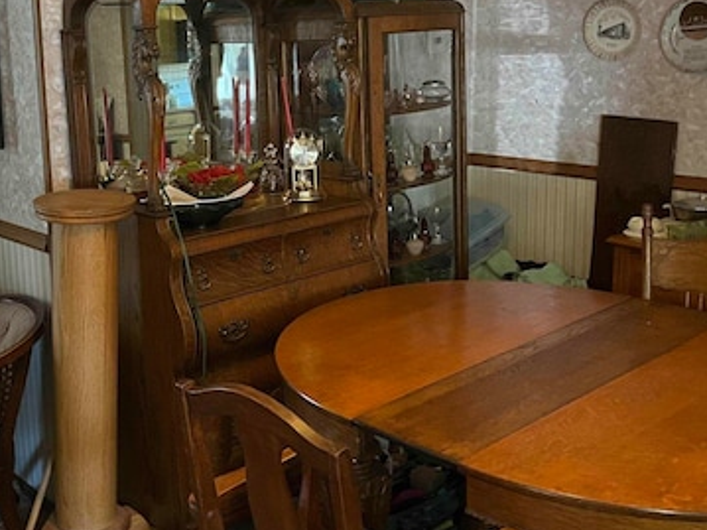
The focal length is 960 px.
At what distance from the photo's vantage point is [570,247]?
4002 mm

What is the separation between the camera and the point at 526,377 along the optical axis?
2064 millimetres

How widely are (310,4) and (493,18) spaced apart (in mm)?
1328

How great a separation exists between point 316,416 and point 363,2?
1500 millimetres

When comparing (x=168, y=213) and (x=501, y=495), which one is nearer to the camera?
(x=501, y=495)

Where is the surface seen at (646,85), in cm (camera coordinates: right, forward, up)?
(110, 368, 68)

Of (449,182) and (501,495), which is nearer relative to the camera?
(501,495)

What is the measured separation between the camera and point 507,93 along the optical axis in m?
4.12

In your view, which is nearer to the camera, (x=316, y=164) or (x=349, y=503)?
(x=349, y=503)

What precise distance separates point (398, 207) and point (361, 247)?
42 cm

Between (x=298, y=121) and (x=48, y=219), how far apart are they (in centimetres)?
106

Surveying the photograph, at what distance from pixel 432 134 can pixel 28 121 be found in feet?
4.51

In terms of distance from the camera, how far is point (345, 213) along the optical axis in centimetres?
285

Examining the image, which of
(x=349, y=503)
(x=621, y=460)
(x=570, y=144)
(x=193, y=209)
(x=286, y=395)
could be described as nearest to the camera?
(x=349, y=503)

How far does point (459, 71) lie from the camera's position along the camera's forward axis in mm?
3340

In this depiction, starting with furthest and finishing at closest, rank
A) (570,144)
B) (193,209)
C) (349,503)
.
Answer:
(570,144) > (193,209) > (349,503)

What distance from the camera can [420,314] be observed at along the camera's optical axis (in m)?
2.49

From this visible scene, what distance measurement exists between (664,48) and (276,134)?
152cm

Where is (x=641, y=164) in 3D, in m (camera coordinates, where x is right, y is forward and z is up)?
(1.08, 3.70, 0.38)

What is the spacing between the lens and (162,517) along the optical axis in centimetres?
273

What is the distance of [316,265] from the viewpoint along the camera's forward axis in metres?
2.82

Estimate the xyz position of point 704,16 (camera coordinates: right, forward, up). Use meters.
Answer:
(1.24, 3.46, 0.88)

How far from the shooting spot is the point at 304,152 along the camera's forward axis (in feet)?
9.43
